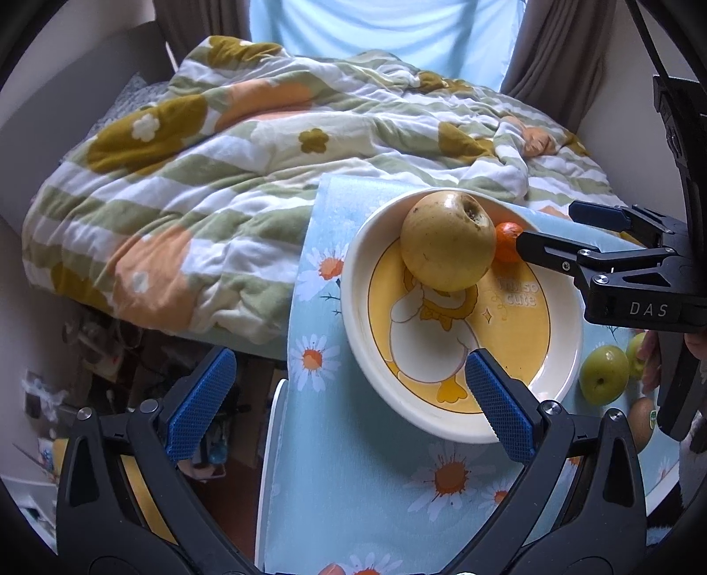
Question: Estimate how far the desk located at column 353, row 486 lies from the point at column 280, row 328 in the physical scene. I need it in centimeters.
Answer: About 26.9 centimeters, straight-line.

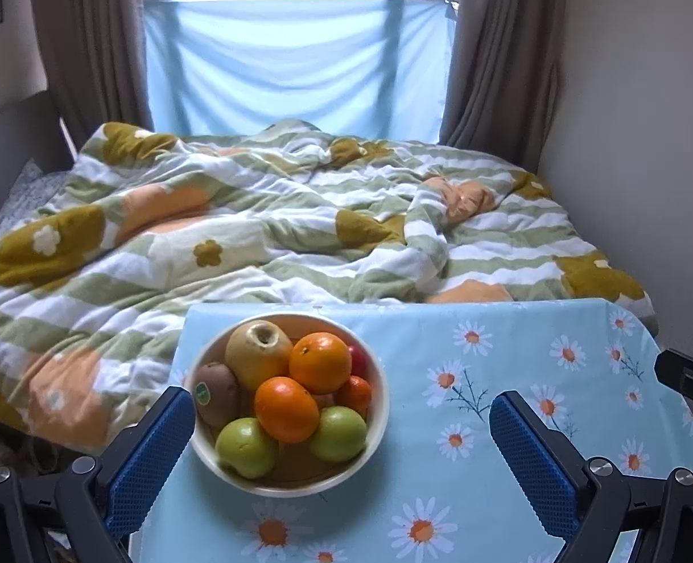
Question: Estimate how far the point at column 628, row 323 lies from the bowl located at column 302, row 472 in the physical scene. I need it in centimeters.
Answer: About 53.6 centimeters, straight-line.

